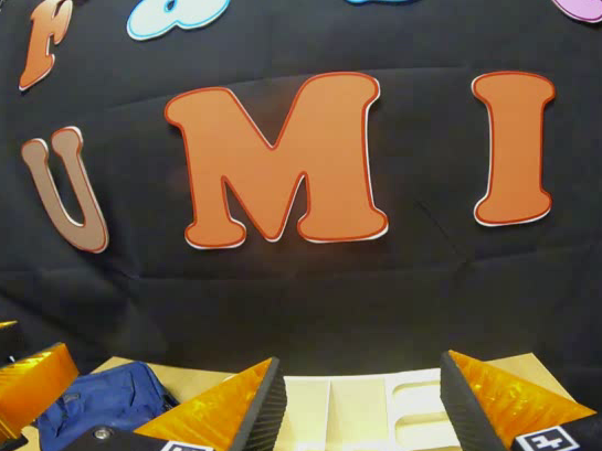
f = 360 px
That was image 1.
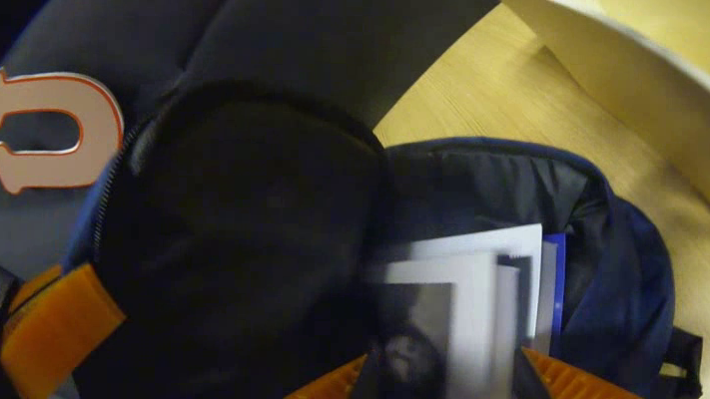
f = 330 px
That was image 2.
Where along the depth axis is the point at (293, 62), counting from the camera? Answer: 36 cm.
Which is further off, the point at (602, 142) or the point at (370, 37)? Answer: The point at (370, 37).
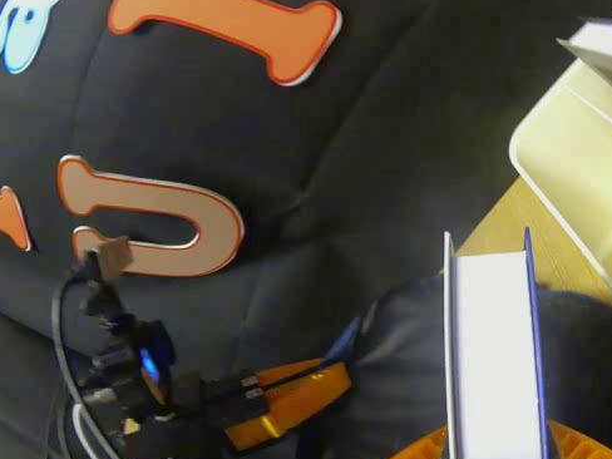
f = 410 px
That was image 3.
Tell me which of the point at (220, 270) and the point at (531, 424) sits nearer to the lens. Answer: The point at (531, 424).
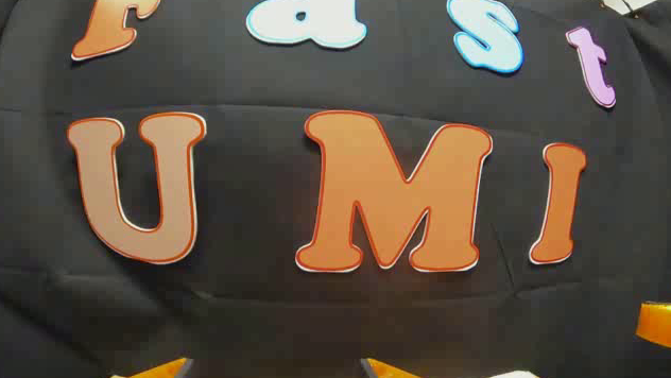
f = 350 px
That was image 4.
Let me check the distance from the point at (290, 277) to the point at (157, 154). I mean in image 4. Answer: 36 cm.
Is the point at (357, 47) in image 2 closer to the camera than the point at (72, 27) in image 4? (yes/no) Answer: Yes.
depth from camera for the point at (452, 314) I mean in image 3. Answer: 13 cm.
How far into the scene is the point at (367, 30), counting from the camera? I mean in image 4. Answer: 61 cm.
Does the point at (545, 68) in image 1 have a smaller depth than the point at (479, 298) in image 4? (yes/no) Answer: Yes.
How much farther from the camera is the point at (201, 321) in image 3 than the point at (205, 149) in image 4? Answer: 11 cm.
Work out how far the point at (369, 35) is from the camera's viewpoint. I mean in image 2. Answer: 36 cm.
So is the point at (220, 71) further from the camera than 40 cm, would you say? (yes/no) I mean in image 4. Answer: Yes.
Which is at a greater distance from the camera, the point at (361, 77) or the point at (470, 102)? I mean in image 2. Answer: The point at (361, 77).
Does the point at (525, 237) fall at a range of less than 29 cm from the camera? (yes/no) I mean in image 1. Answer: No.
